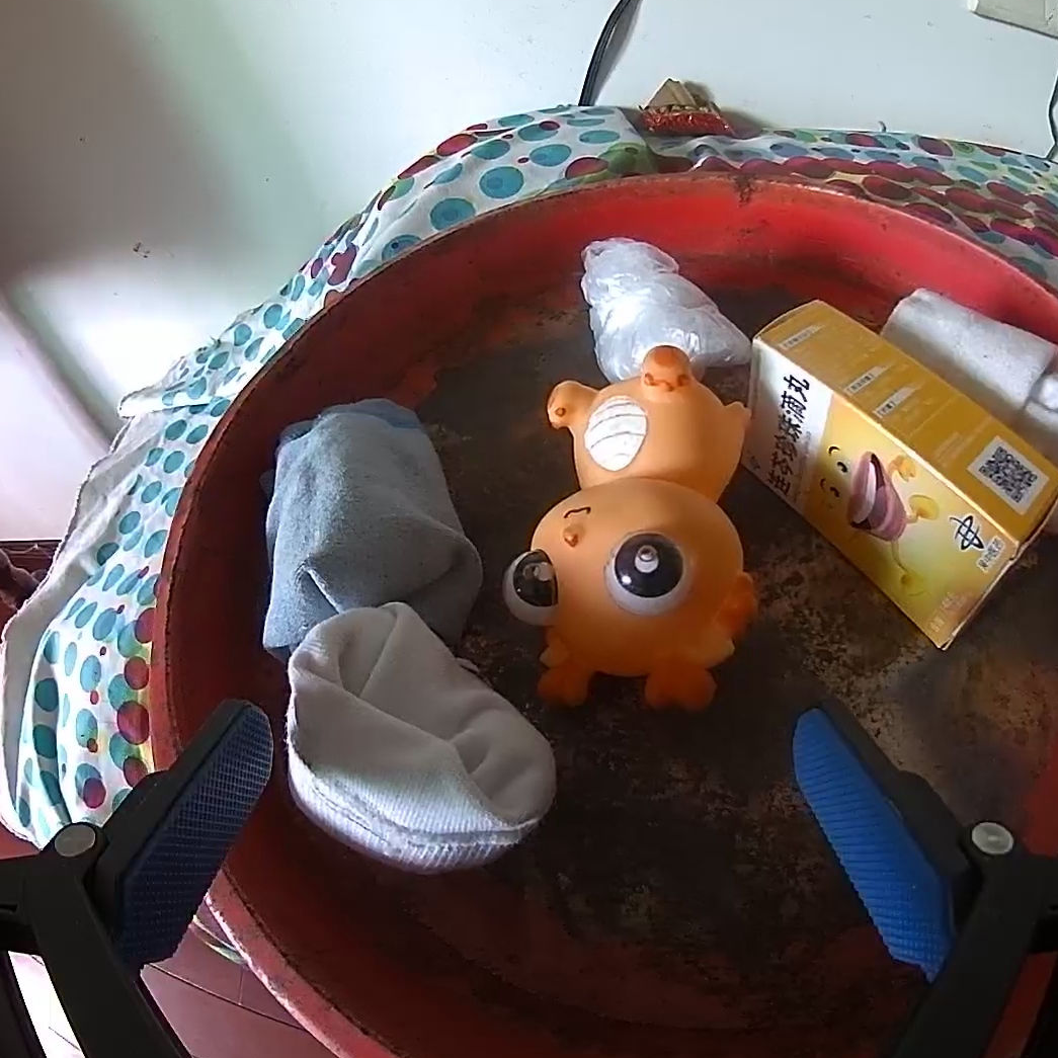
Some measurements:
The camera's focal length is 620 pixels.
The breadth of the orange toy at [633, 576] is about 5.5 centimetres.
The 3D distance between the orange toy at [633, 576] and the yellow box at [914, 481] comes to 7.0 centimetres.
